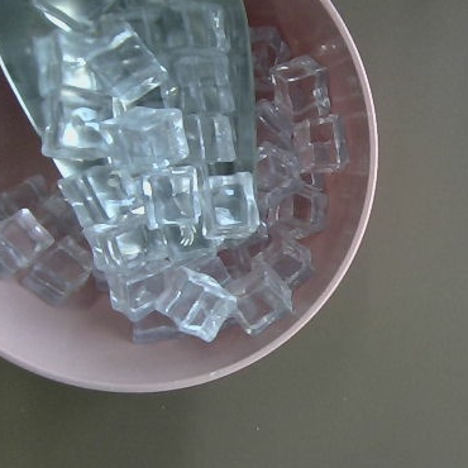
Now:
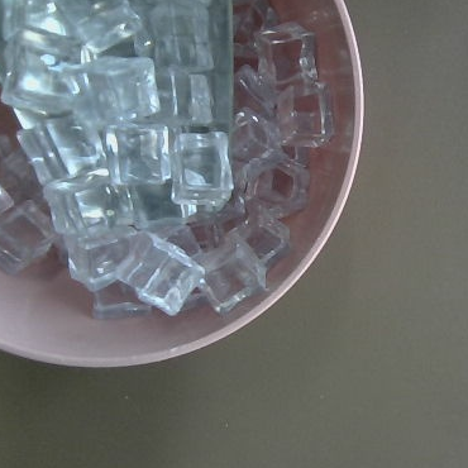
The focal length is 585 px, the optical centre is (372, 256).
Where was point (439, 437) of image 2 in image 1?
[457, 432]
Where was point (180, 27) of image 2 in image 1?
[203, 73]
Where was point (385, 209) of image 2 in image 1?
[397, 221]
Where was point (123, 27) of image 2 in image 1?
[151, 80]
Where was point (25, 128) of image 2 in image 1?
[65, 177]
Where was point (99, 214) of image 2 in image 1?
[136, 250]
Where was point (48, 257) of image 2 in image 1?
[87, 285]
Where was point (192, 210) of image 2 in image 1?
[221, 241]
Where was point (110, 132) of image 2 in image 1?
[145, 180]
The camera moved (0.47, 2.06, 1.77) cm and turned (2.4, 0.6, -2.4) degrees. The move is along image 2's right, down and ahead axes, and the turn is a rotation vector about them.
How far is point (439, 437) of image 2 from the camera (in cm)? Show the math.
Match in image 1: (457, 432)
Lens distortion: small
With the camera's turn undone = (457, 432) rotated by (-2.4, -0.6, 2.4) degrees = (444, 462)
Disparity in y = 462 − 437 = 25 px
Pixels from centre = 462 − 256 = 206 px
Depth = (focal length × move down − pixels from centre × move ahead) ÷ disparity = (585 × 2.06 − 206 × 1.77) ÷ 25 = (1205.1 − 364.62) ÷ 25 = 840.48 ÷ 25 = 33.6 cm
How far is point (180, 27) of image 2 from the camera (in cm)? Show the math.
Match in image 1: (203, 73)
Lens distortion: small
With the camera's turn undone = (203, 73) rotated by (-2.4, -0.6, 2.4) degrees = (206, 92)
Disparity in y = 92 − 27 = 65 px
Pixels from centre = 92 − 256 = -164 px
Depth = (focal length × move down − pixels from centre × move ahead) ÷ disparity = (585 × 2.06 − (-164) × 1.77) ÷ 65 = (1205.1 − (-290.28)) ÷ 65 = 1495.38 ÷ 65 = 23.0 cm
